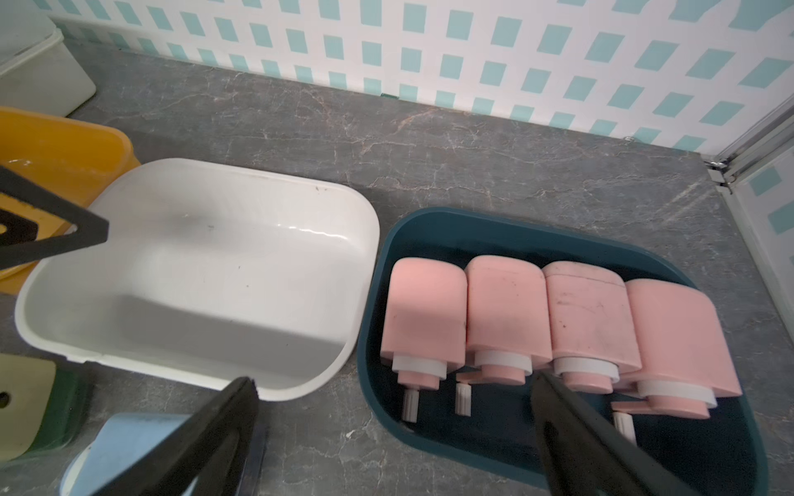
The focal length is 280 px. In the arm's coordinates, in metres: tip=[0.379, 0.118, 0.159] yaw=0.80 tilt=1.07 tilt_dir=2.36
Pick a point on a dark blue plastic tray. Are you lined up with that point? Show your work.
Dark blue plastic tray: at (712, 451)
Spot straight below the gripper: (388, 418)
Offset right in the image ≈ 0.210 m
Offset up in the image ≈ -0.014 m
Image right, in the arm's axes = (cos(yaw), sin(yaw)) = (cos(0.80), sin(0.80)) = (0.697, 0.717)
Image up, in the arm's axes = (-sin(yaw), cos(yaw)) = (-0.717, 0.697)
Move = offset right × image right + offset up × image up = 0.210 × (0.697, 0.717) + (-0.014) × (-0.717, 0.697) = (0.156, 0.141) m
Target = tip + move = (0.379, 0.118) + (0.156, 0.141) = (0.535, 0.259) m
Distance to move = √(0.156² + 0.141²) = 0.210 m
Lined up (within 0.02 m)? 0.210 ≥ 0.02, so no
